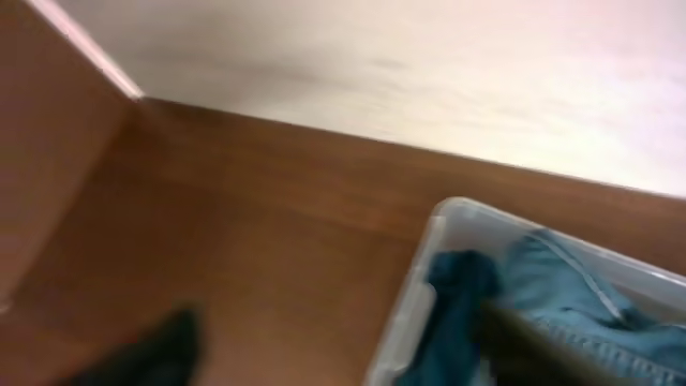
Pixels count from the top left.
depth at the jeans @ 611,311: 30.1 cm
sideways alignment to the jeans @ 611,311: 23.4 cm to the right
